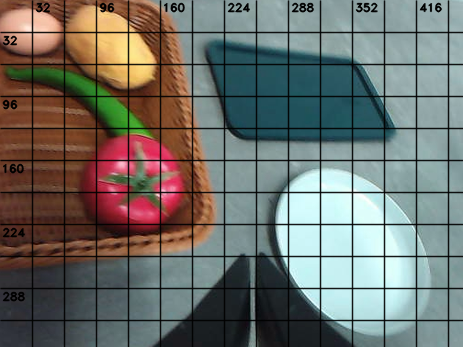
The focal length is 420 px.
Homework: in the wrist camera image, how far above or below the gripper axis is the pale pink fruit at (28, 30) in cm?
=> up by 5.2 centimeters
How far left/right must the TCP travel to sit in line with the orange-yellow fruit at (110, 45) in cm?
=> left by 13.6 centimeters
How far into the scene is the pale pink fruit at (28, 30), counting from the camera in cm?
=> around 39.6 centimeters
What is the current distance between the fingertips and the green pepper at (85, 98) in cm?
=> around 32.5 centimeters
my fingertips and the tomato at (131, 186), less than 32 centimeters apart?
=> yep
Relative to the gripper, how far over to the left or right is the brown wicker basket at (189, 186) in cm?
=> left by 5.6 centimeters
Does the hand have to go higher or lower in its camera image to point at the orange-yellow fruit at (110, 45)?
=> up
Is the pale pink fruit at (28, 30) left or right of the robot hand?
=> left
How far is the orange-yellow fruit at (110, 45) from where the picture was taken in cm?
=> around 39.8 centimeters
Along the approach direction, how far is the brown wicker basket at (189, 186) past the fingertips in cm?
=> around 22.8 centimeters
